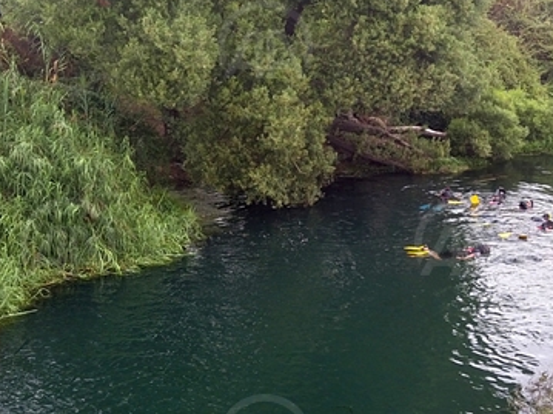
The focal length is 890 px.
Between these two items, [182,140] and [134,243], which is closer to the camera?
[134,243]

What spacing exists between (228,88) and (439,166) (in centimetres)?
1061

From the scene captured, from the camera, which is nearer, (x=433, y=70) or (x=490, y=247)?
(x=490, y=247)

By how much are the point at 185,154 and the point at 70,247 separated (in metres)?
6.57

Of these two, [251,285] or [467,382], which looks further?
[251,285]

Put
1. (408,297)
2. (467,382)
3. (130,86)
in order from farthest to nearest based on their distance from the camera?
(130,86) > (408,297) > (467,382)

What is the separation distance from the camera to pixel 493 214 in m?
28.8

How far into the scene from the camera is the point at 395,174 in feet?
115

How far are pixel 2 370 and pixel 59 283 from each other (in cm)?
521

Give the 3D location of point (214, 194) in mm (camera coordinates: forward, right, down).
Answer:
(31691, -2043, -390)

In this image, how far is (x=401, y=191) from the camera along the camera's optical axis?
32569mm

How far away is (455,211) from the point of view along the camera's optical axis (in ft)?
96.1

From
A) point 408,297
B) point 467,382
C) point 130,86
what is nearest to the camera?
point 467,382

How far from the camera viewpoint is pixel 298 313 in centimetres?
2169

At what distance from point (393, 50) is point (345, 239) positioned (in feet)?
22.2

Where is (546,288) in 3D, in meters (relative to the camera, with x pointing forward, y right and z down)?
(22.22, 6.96, 2.10)

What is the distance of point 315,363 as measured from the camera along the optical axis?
61.7 ft

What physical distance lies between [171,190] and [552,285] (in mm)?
13513

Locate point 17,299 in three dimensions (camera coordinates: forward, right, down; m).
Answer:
(22.59, -6.14, 2.28)

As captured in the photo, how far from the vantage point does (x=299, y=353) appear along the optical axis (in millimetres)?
19385

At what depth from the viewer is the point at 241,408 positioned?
668 inches

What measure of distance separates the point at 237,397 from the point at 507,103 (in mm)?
24073

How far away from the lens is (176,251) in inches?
1031
